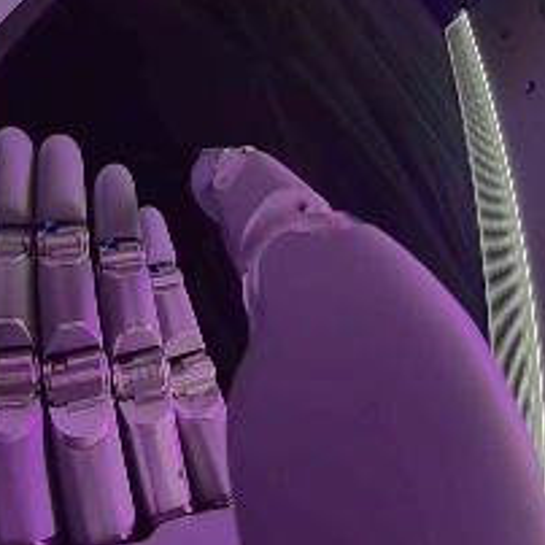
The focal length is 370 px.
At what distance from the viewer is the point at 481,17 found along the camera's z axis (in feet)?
8.293

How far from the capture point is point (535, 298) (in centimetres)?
161.2

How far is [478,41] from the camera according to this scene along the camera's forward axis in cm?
250.5

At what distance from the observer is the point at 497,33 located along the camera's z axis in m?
2.325

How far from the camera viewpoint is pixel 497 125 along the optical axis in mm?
2146

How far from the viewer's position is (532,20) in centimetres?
202.0
